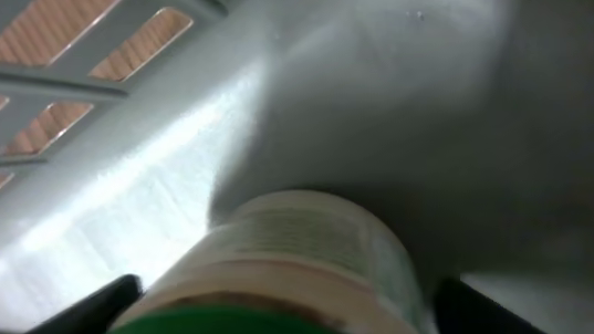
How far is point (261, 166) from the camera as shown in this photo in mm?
113

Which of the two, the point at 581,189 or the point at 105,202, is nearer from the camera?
the point at 581,189

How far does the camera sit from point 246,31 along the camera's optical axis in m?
0.105

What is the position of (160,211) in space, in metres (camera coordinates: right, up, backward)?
(-0.047, -0.015, -0.122)

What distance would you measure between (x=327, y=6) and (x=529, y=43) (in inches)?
2.08

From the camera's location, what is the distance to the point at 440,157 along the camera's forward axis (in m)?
0.103

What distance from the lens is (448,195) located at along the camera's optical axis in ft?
0.342

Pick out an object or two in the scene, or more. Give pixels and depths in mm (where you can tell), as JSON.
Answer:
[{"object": "pale bottle", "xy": [305, 247], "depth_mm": 76}, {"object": "basket wall", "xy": [63, 35]}]

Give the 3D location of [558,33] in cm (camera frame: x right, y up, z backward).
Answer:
(6.5, 3.3, -9.1)

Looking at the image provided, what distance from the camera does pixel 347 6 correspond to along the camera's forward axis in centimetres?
9.9

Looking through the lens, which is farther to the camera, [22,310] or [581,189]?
[22,310]

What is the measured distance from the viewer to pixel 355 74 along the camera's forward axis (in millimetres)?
102

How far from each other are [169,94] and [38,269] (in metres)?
0.091

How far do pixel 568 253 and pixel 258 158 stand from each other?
92 millimetres

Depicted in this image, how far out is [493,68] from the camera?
0.314ft

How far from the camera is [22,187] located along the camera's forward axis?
0.130 meters

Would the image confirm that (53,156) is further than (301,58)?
Yes

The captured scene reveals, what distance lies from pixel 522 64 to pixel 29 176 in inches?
6.42
